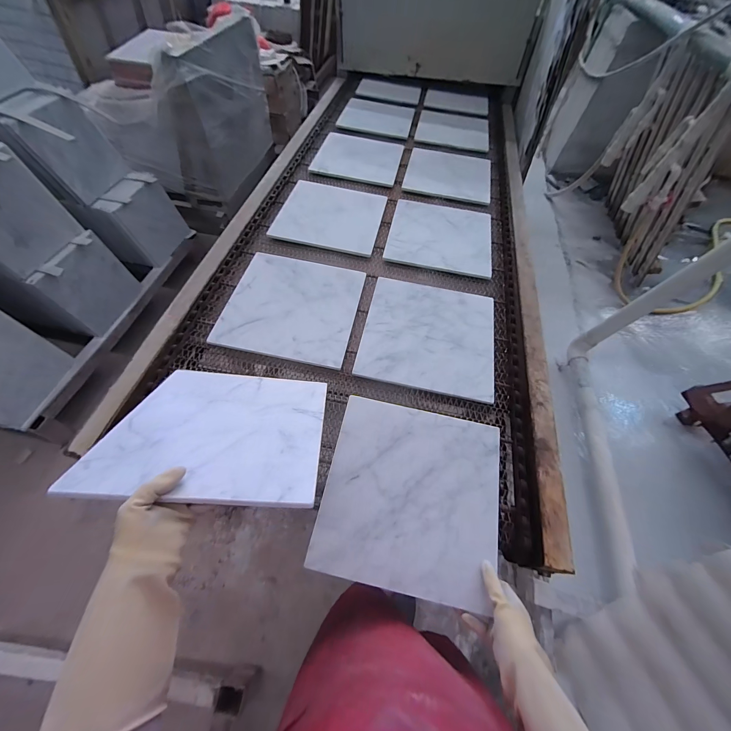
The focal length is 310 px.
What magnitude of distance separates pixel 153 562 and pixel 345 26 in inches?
79.45

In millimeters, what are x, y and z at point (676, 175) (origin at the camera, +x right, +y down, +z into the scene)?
(1473, -899, 1463)

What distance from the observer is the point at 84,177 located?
128.0 cm

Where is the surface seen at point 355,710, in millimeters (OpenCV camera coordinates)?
(-10, 333, 298)

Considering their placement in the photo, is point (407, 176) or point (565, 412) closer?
point (407, 176)

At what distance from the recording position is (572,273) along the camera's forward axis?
6.397 feet

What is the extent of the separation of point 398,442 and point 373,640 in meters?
0.286

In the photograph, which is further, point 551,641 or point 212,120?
point 212,120

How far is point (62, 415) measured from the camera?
4.069 ft

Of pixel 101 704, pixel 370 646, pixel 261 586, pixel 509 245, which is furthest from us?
pixel 261 586

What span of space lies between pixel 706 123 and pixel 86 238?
2560 millimetres

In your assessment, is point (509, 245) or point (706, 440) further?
point (706, 440)

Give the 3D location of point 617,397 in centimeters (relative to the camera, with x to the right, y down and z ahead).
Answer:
(130.0, 16.2, 158.9)

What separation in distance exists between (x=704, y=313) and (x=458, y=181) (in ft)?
6.138

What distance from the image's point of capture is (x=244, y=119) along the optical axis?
1783mm

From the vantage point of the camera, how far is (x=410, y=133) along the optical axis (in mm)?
1257

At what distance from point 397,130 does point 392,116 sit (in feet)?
0.418

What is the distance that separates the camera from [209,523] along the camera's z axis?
1116mm

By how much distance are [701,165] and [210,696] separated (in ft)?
8.788

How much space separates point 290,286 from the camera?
0.771m

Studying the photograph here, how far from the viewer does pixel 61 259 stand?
1146 millimetres

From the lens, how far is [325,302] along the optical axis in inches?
29.72

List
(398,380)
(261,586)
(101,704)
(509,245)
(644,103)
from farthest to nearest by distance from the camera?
(644,103) > (261,586) > (509,245) > (398,380) > (101,704)
